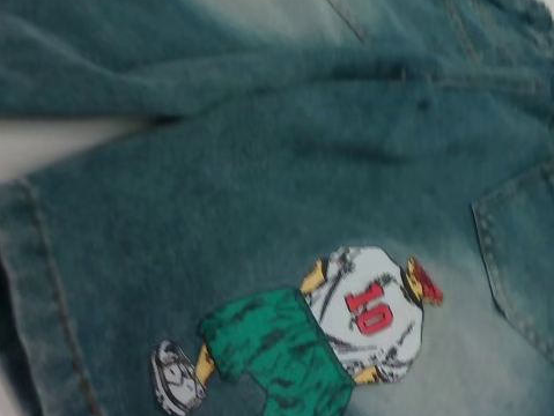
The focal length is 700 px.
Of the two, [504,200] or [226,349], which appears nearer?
[226,349]

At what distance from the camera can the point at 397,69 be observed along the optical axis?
1.161 feet

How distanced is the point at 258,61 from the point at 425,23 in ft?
0.676

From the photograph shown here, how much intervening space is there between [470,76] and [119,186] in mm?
236

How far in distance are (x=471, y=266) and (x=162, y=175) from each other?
6.89 inches

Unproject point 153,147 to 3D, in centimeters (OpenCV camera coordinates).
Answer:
(-4.7, -2.3, 26.6)

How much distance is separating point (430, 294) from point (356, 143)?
3.07 inches

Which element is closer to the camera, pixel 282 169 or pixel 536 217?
pixel 282 169

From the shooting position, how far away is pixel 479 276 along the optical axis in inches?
14.24

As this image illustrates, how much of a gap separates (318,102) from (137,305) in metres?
0.130

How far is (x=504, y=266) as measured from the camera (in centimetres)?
37.7

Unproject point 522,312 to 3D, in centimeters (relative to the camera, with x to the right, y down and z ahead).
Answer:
(12.6, 5.4, 36.6)

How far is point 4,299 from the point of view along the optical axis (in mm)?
214

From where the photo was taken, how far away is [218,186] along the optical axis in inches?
11.19

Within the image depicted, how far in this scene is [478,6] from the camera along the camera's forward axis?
0.522 meters

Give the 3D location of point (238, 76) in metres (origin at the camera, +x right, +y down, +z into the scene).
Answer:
(-0.016, -0.054, 0.289)

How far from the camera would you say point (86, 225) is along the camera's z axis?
0.780 ft

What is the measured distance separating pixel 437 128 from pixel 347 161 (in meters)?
0.065

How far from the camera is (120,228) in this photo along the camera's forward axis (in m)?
0.249

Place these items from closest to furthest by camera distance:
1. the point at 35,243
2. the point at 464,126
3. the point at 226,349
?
the point at 35,243 < the point at 226,349 < the point at 464,126

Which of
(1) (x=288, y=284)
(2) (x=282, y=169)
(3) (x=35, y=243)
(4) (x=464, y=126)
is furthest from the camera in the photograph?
(4) (x=464, y=126)

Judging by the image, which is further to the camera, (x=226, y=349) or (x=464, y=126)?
(x=464, y=126)

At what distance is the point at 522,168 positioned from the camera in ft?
1.433
